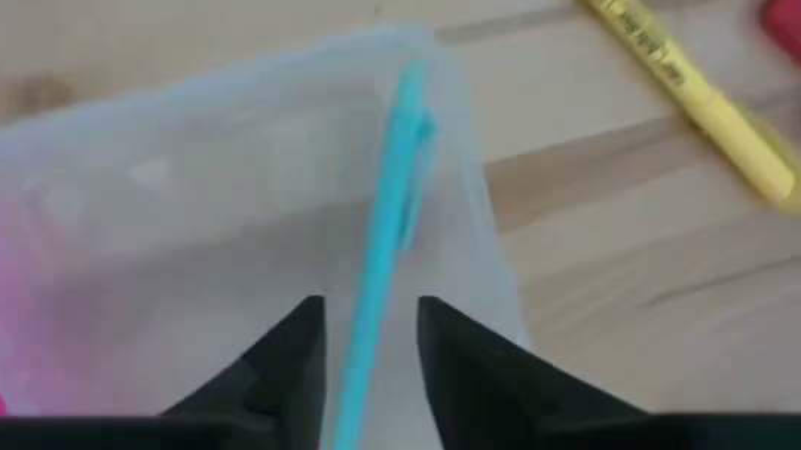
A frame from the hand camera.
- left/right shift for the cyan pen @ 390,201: 9 mm to the right.
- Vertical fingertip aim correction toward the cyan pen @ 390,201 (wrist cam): Up.
